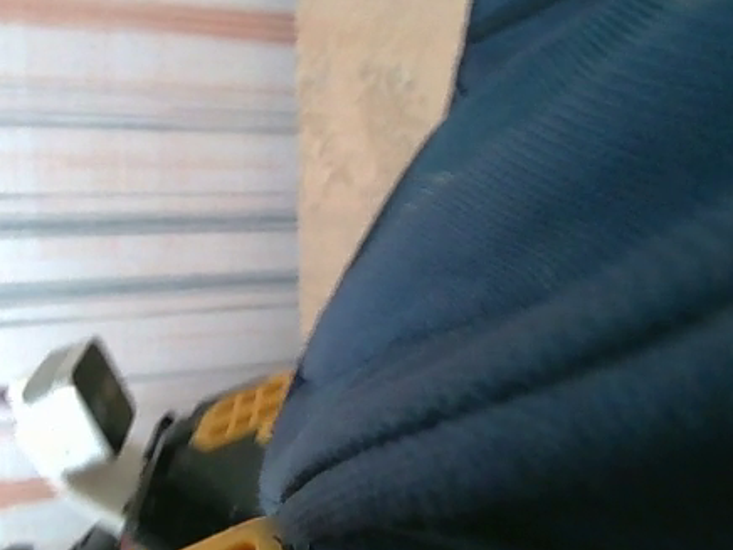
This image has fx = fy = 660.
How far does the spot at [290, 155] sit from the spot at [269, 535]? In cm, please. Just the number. 74.7
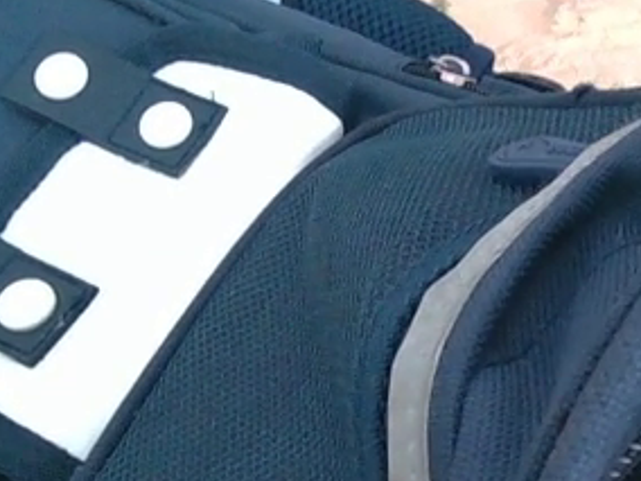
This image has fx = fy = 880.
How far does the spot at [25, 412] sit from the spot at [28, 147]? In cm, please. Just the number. 7.5
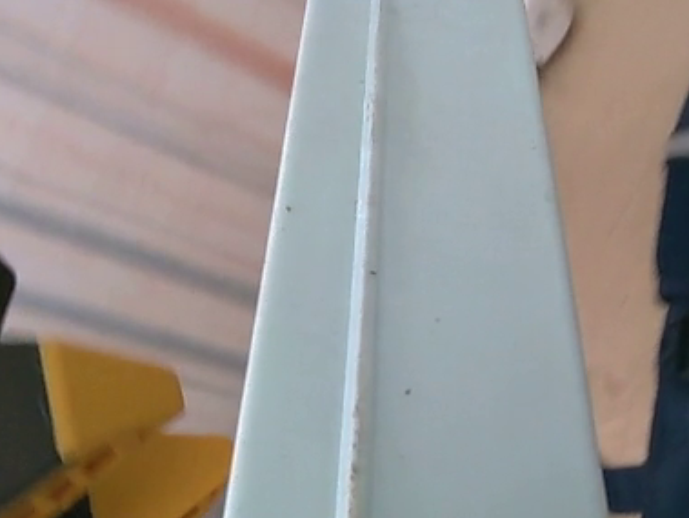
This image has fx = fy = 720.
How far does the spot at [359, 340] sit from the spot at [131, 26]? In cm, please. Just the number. 69.2
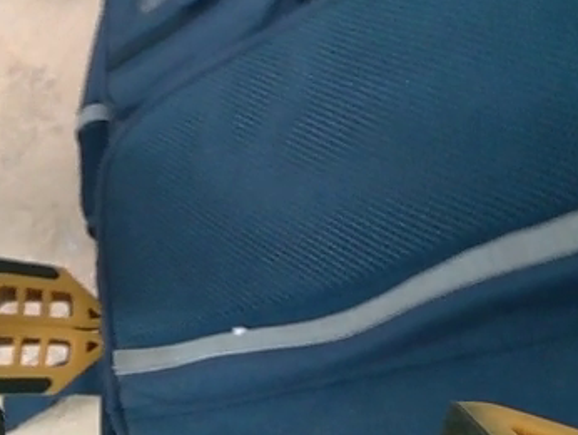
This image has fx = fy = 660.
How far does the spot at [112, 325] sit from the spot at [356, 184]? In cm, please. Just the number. 11.4
